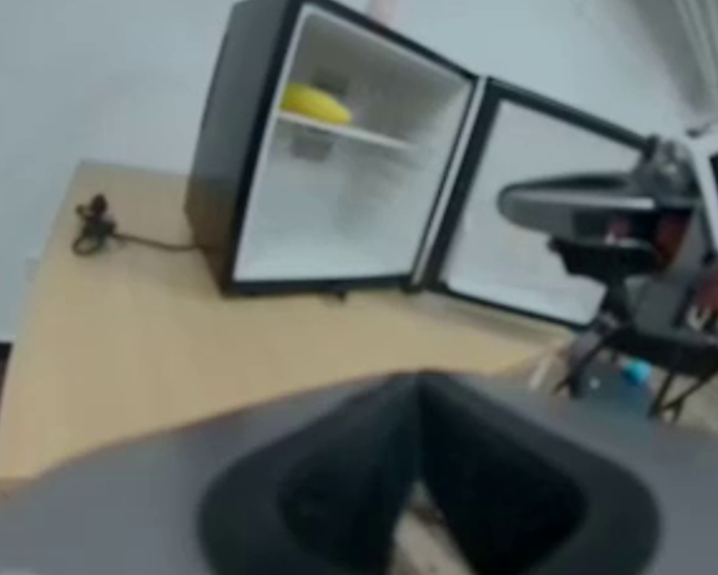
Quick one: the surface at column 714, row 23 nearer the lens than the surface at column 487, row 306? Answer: No
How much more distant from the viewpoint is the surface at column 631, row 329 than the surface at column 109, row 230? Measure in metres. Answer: 0.433 m
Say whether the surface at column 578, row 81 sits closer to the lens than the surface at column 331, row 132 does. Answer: No
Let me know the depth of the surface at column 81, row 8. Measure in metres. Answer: 0.754 m
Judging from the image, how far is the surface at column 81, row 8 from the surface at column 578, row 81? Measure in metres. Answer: 2.636 m
